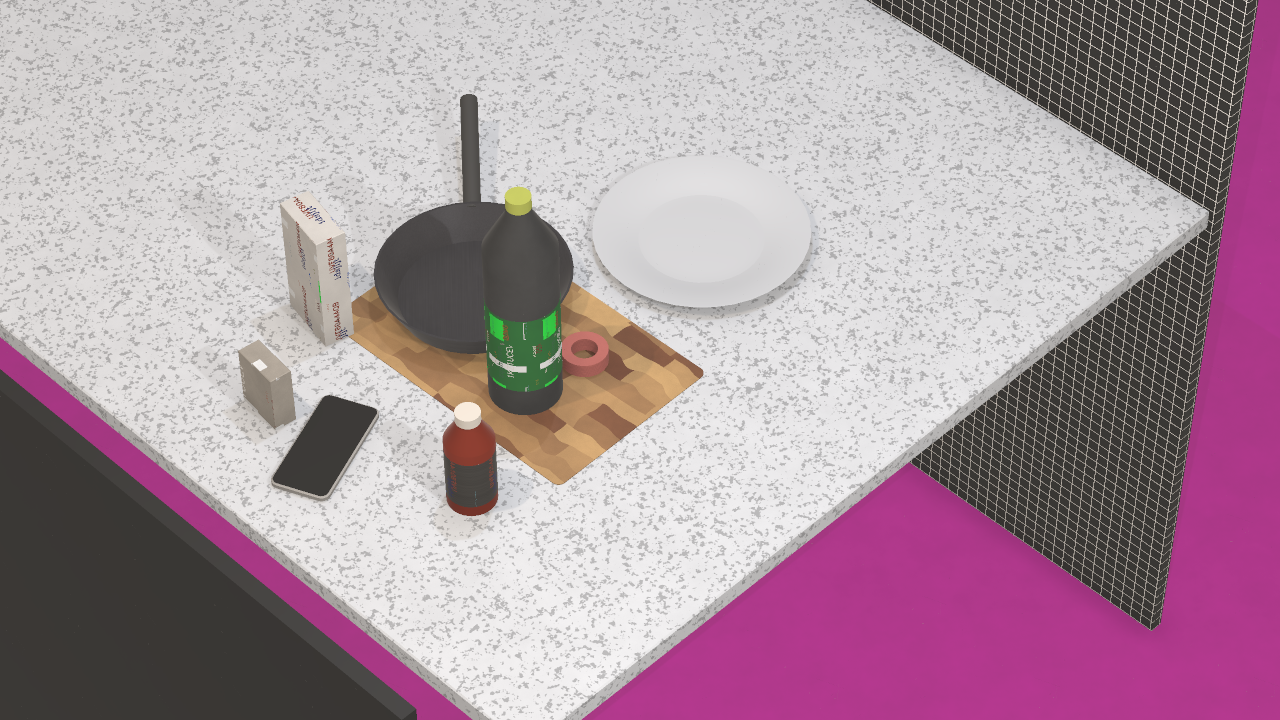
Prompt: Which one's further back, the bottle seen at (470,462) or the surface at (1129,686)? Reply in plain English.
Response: Between the bottle seen at (470,462) and the surface at (1129,686), the greater distance from the camera belongs to the surface at (1129,686).

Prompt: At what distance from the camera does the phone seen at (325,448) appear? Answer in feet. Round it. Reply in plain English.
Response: The estimated depth of the phone seen at (325,448) from the camera is 14 ft.

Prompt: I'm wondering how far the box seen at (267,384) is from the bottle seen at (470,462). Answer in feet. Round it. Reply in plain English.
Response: The Euclidean distance from the bottle seen at (470,462) to the box seen at (267,384) measures 1 ft.

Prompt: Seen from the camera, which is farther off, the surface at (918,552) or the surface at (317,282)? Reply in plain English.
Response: Checking the surface at (918,552) against the surface at (317,282), the farther from the camera turns out to be the surface at (918,552).

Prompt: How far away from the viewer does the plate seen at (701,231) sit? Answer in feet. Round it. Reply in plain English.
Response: The plate seen at (701,231) lies at roughly 14 ft from the camera.

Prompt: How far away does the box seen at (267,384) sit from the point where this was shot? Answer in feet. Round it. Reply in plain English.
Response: Relative to the camera, the box seen at (267,384) sits at a depth of 13 ft.

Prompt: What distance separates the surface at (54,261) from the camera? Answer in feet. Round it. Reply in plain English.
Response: Measured from the camera, the surface at (54,261) is 14 ft away.

